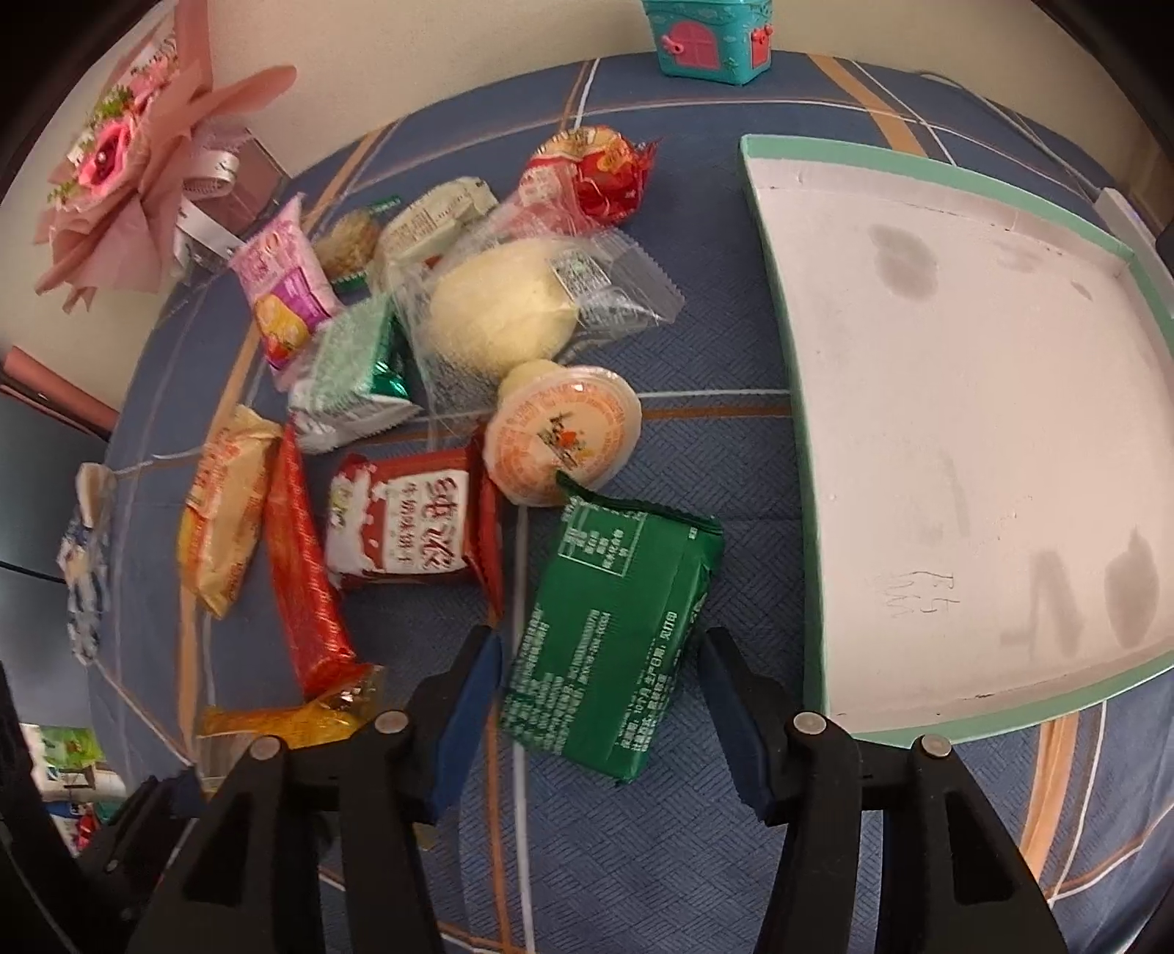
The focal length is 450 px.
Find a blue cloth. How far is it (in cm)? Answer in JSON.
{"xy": [705, 412], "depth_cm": 14.2}
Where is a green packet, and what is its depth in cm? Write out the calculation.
Location: (610, 632)
Endpoints: (531, 609), (682, 655)
Apparent size = sqrt((682 - 531)**2 + (655 - 609)**2) = 158 px
True size ~ 4.0 cm
Distance = focal length * true size / apparent size = 450 * 4.0 / 158 = 11.4 cm
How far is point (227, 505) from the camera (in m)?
0.16
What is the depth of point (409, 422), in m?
0.17
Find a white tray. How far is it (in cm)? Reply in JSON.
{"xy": [954, 441], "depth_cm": 11.7}
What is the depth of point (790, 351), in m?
0.12
